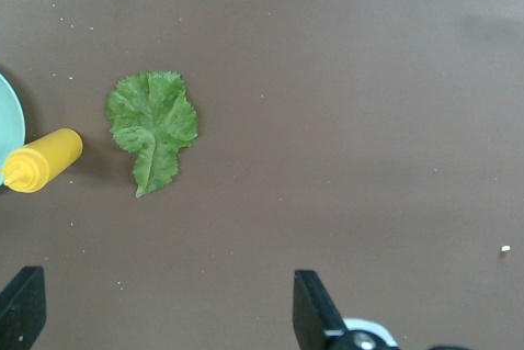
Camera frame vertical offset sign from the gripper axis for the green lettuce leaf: up
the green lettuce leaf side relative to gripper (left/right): left
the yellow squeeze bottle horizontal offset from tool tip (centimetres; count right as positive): -15.6
